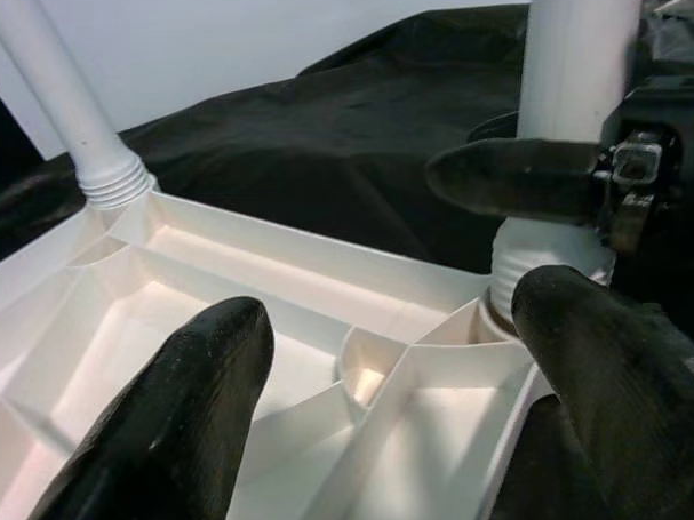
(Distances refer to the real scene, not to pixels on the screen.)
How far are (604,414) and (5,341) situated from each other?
11.91 inches

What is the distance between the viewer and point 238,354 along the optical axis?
0.08m

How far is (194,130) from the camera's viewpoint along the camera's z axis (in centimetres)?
46.9

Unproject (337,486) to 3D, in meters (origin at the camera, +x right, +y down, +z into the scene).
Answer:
(-0.004, 0.089, 0.181)

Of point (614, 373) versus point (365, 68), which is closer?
point (614, 373)

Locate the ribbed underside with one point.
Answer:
(326, 313)

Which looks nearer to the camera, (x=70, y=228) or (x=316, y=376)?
(x=316, y=376)

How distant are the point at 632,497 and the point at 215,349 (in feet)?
0.21

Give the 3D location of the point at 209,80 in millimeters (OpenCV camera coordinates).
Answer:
(-160, -209, 538)

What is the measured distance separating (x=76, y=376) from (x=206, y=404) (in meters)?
0.22

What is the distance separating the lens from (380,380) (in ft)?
0.72

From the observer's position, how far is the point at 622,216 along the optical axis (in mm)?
143

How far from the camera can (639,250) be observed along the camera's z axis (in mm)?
153

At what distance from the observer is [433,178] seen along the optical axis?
0.19 m

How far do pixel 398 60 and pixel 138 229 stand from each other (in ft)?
1.19

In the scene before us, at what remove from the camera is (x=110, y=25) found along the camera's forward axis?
18.37 inches

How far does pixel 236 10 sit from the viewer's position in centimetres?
51.2

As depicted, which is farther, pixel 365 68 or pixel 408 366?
pixel 365 68
